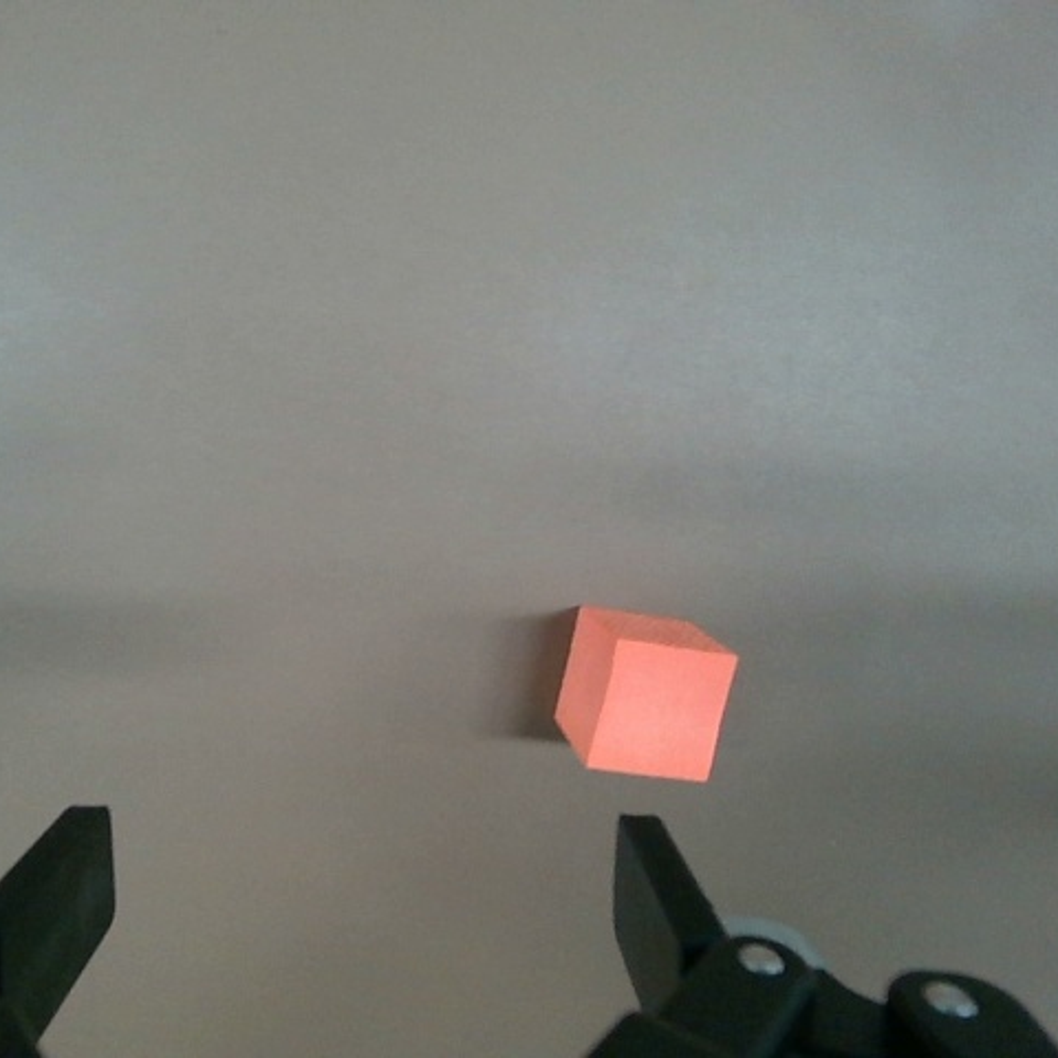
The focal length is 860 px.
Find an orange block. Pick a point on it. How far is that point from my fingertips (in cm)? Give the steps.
Where the fingertips would meet: at (365, 861), depth ≈ 16.4 cm
Orange block: at (640, 710), depth ≈ 38.5 cm
Forward = object depth - fingertip depth = 38.5 - 16.4 = 22.1 cm
Right of the fingertips ≈ 11.0 cm
Down from the fingertips ≈ 1.5 cm
Total distance = √(forward² + right² + down²) = √(22.1² + 11.0² + 1.5²) = 24.7 cm
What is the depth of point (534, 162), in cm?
39.5
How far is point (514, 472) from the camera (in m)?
0.42
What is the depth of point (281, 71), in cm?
37.8
